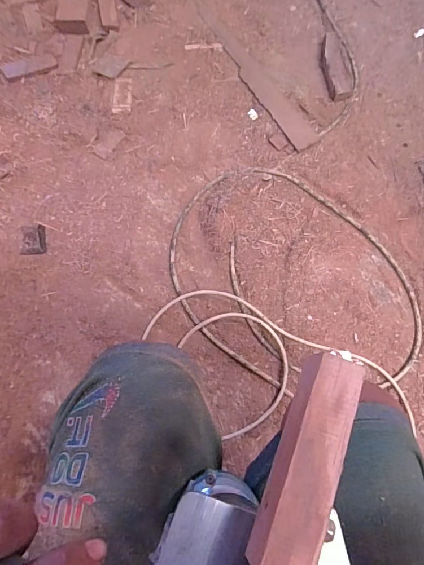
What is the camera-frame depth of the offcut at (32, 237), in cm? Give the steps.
Edge pixels: (35, 224), (35, 255)
Physical size parallel to the image plane ≈ 5.6 cm
Size in pixels = 255 - 224 = 31 px
Focal length ≈ 380 px
Depth = focal length * physical size / size in pixels = 380 * 5.6 / 31 = 68.6 cm
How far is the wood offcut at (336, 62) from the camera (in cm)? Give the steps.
Edge pixels: (325, 32), (344, 99)
Physical size parallel to the image plane ≈ 15.1 cm
Size in pixels = sqrt((344 - 325)^2 + (99 - 32)^2) = 70 px
Depth = focal length * physical size / size in pixels = 380 * 15.1 / 70 = 82.0 cm
